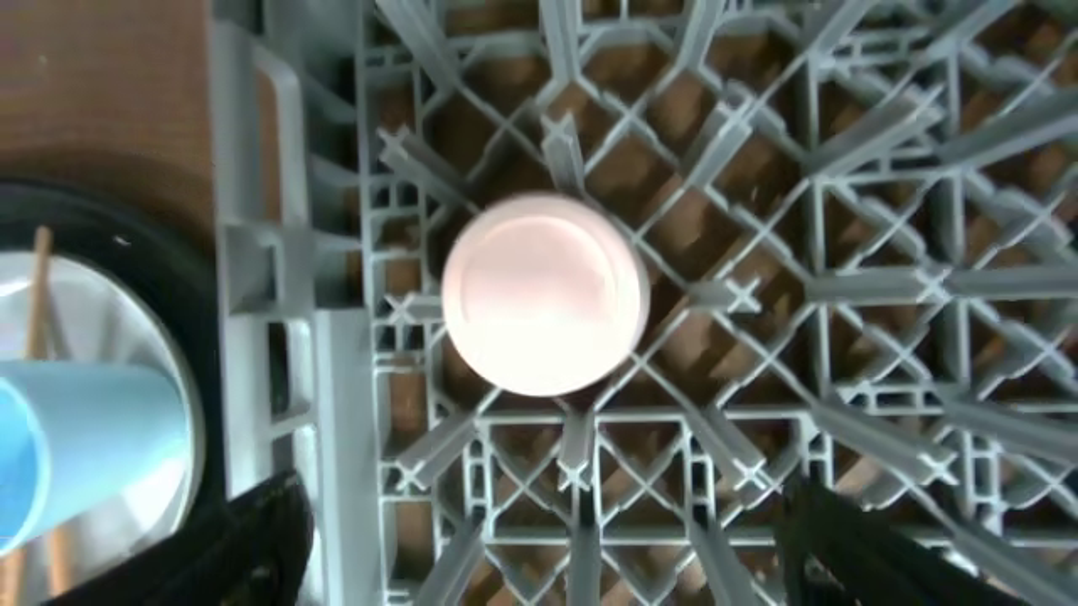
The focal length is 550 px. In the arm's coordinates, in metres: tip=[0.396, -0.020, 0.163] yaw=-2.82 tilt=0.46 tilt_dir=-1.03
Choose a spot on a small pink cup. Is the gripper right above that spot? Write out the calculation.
Small pink cup: at (544, 280)
Spot straight below the gripper: (572, 385)
Offset right in the image ≈ -0.003 m
Offset up in the image ≈ 0.042 m
Image right, in the arm's axes = (cos(yaw), sin(yaw)) = (cos(-2.82), sin(-2.82)) = (-0.949, -0.316)
Image up, in the arm's axes = (-sin(yaw), cos(yaw)) = (0.316, -0.949)
Move = offset right × image right + offset up × image up = -0.003 × (-0.949, -0.316) + 0.042 × (0.316, -0.949) = (0.016, -0.039) m
New position = tip + move = (0.396, -0.020) + (0.016, -0.039) = (0.412, -0.059) m
Length of the move = √(0.016² + (-0.039)²) = 0.042 m
Lined up (within 0.02 m)? 0.042 ≥ 0.02, so no
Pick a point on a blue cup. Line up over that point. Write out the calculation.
Blue cup: at (91, 414)
Spot straight below the gripper: (572, 385)
Offset right in the image ≈ -0.193 m
Offset up in the image ≈ -0.009 m
Image right, in the arm's axes = (cos(yaw), sin(yaw)) = (cos(-2.82), sin(-2.82)) = (-0.949, -0.316)
Image up, in the arm's axes = (-sin(yaw), cos(yaw)) = (0.316, -0.949)
Move = offset right × image right + offset up × image up = -0.193 × (-0.949, -0.316) + (-0.009) × (0.316, -0.949) = (0.180, 0.070) m
New position = tip + move = (0.396, -0.020) + (0.180, 0.070) = (0.576, 0.050) m
Length of the move = √(0.180² + 0.070²) = 0.193 m
Lined up already (within 0.02 m)? 0.193 ≥ 0.02, so no
